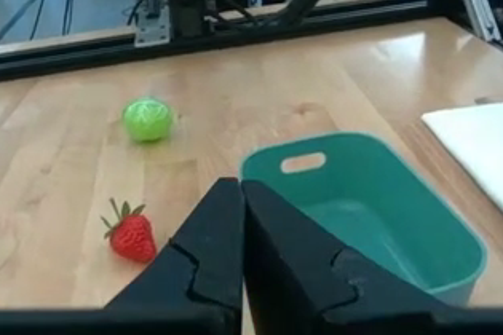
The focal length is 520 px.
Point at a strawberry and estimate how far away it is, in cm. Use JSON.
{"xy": [131, 238], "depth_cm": 36.7}
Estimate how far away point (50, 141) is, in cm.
56.0
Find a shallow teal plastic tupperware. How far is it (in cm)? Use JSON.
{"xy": [361, 193], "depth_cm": 37.8}
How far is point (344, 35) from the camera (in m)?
0.720
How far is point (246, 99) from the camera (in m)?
0.586
